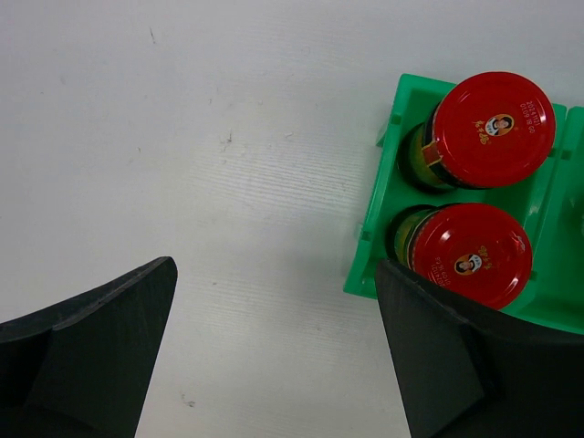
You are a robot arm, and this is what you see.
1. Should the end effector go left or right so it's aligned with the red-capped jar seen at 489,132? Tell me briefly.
Right.
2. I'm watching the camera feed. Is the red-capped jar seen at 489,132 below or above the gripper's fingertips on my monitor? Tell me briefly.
In the image, the red-capped jar seen at 489,132 is above the gripper's fingertips.
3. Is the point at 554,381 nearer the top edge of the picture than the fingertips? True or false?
False.
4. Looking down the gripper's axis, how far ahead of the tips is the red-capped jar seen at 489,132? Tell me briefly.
Approx. 87 millimetres.
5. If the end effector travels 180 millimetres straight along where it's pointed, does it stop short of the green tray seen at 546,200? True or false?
False.
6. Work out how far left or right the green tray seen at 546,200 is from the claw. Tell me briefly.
190 millimetres right, more or less.
